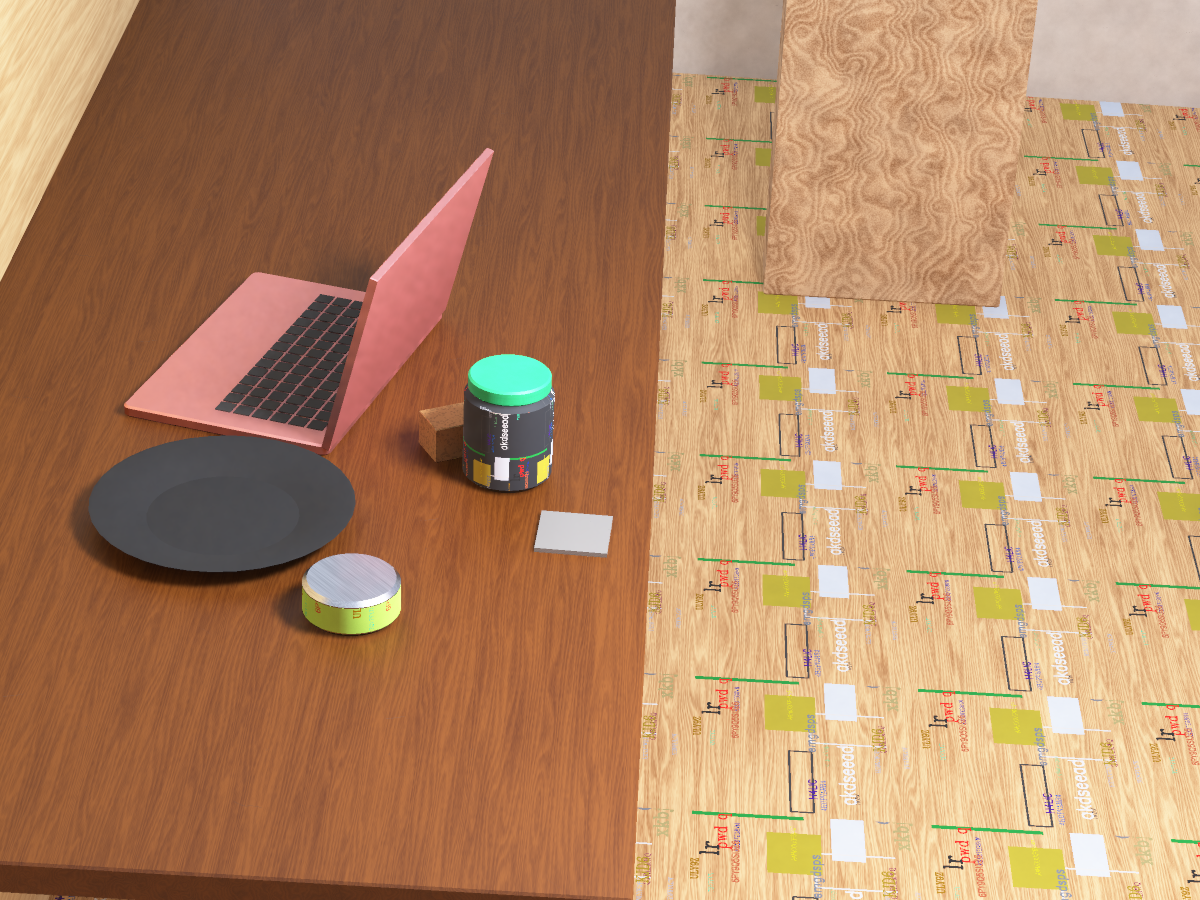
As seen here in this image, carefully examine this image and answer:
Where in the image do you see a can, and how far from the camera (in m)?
(351, 594), 2.446 m

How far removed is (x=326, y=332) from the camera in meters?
2.904

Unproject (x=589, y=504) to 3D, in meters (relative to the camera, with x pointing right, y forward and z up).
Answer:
(-0.010, 2.659, -0.050)

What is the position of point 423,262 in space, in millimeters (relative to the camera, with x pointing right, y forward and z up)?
(-169, 2763, 180)

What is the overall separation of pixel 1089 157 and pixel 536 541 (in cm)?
313.0

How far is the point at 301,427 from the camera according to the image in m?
2.736

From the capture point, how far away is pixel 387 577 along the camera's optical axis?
2471 millimetres

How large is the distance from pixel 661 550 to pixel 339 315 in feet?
4.367

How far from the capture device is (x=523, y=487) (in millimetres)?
2665

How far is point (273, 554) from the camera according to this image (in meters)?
2.538

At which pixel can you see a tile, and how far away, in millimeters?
(573,534), 2604 millimeters

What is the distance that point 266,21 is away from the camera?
366.0 cm

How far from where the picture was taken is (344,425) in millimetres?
2729

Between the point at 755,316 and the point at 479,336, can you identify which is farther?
the point at 755,316

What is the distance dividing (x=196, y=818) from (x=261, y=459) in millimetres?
533

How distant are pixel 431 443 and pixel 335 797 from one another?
53.7cm

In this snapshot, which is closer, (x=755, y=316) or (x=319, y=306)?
(x=319, y=306)

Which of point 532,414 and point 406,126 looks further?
point 406,126

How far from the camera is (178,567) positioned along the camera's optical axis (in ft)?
8.205
